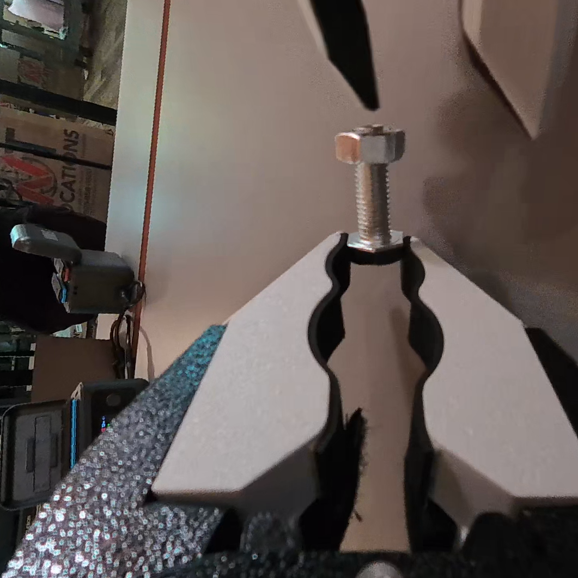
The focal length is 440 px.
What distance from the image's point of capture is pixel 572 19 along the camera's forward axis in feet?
0.23

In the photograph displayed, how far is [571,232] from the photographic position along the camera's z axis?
0.10 meters

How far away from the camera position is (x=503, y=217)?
0.387ft

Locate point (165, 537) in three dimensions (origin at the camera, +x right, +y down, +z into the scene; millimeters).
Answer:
(-15, 33, 63)

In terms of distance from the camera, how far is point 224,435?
75 mm

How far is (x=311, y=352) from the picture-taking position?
8.9 centimetres

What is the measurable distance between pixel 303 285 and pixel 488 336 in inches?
1.80

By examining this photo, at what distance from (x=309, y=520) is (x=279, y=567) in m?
0.13

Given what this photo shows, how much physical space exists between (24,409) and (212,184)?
9.39 inches

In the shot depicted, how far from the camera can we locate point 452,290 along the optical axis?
10.1cm

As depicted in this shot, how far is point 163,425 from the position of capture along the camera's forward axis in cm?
7.9

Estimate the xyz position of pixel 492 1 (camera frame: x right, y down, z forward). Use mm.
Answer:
(36, -50, 70)

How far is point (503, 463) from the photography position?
6.2 cm

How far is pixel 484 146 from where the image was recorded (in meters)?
0.12

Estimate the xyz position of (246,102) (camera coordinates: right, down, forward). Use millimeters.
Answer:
(-21, -112, 272)
